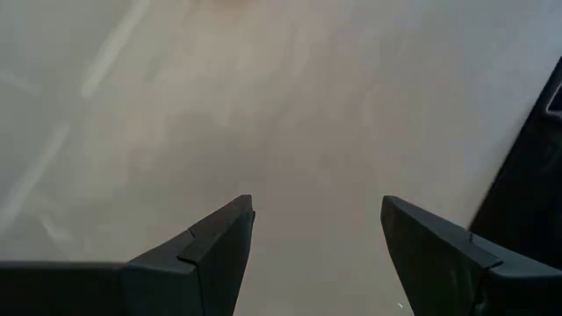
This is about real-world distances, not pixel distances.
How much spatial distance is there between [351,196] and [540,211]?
206 millimetres

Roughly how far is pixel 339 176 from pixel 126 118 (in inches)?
6.30

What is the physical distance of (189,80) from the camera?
190 mm

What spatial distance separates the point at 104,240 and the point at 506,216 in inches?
14.13

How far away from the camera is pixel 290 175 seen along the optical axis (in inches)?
8.64

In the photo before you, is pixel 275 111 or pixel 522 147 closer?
pixel 275 111

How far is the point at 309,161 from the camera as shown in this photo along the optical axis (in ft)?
0.733

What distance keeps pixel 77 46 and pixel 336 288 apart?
0.256 meters

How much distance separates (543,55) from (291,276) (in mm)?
341

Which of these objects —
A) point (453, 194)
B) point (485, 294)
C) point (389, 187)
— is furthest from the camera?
point (453, 194)

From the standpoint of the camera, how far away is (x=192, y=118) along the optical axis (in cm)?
19.3

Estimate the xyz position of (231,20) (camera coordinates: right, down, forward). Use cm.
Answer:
(-3.6, -9.6, 19.4)

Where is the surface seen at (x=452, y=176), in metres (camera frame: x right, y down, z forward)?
(0.163, 0.015, 0.272)

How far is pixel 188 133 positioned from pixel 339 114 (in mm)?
116

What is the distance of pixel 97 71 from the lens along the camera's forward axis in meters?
0.172

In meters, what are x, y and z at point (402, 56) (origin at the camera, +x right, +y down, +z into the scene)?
(0.101, -0.089, 0.241)

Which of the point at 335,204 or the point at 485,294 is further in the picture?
the point at 335,204

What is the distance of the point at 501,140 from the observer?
11.39 inches

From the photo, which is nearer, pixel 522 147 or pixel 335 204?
pixel 335 204

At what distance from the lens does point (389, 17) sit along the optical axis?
0.765ft

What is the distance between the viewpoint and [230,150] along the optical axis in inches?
8.00

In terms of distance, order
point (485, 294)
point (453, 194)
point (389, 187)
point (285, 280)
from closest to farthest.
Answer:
point (485, 294) → point (285, 280) → point (389, 187) → point (453, 194)

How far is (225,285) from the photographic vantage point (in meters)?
0.077
